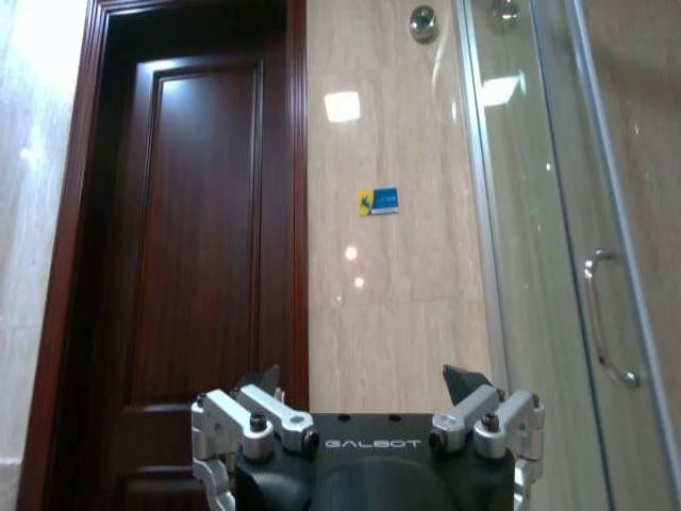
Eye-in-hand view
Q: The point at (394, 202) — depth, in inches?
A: About 40.9 inches from the camera.
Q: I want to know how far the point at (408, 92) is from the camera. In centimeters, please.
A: Around 110.1 centimeters.
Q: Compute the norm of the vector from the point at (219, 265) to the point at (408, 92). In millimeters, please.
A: I get 744 millimeters.
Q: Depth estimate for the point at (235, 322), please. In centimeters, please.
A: Its depth is about 110.8 centimeters.
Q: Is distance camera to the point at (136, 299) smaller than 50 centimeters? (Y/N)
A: N
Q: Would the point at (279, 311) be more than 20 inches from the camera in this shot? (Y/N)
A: Y
